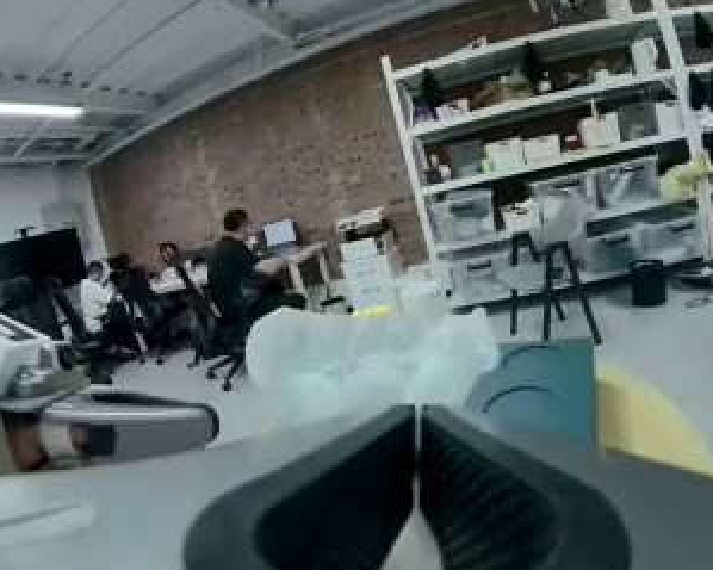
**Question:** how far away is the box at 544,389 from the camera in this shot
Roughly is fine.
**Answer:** 0.4 meters

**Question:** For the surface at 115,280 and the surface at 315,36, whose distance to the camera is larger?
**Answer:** the surface at 115,280

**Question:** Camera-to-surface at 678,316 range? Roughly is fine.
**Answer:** 1.6 meters

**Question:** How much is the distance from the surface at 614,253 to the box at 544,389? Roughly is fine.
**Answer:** 2.2 meters

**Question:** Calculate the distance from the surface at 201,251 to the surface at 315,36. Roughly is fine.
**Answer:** 2.6 meters

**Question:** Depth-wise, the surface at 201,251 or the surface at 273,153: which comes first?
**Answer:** the surface at 273,153

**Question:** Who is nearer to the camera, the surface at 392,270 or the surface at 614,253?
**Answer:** the surface at 614,253

